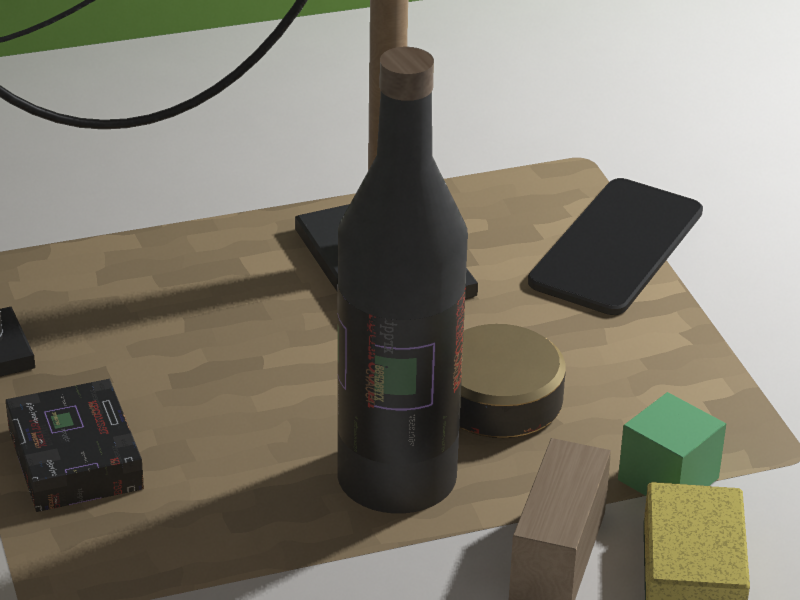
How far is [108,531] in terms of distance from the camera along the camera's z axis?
1346 mm

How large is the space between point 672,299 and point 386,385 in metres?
0.321

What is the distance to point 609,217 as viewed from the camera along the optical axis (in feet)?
5.308

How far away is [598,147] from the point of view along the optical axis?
1.711m

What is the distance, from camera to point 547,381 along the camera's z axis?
1417mm

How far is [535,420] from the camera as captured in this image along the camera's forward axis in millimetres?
1418

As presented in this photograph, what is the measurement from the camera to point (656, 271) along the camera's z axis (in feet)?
5.161

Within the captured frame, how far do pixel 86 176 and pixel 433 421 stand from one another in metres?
0.455

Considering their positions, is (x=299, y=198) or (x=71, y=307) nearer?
(x=71, y=307)

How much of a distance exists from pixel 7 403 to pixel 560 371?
14.01 inches

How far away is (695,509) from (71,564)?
0.376 m

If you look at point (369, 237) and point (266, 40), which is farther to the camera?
point (266, 40)

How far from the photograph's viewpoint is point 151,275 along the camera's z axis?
156.2 cm

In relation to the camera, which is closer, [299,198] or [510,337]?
[510,337]

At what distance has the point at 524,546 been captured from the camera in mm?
1275

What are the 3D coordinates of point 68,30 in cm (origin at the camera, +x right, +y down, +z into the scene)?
(-27.3, -22.2, 181.1)

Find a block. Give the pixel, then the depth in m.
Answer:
(559, 522), 1.283 m

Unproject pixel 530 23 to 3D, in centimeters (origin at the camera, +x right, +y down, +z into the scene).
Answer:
(11.1, -23.5, 186.8)

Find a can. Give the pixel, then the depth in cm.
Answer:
[509, 381], 141.6 cm
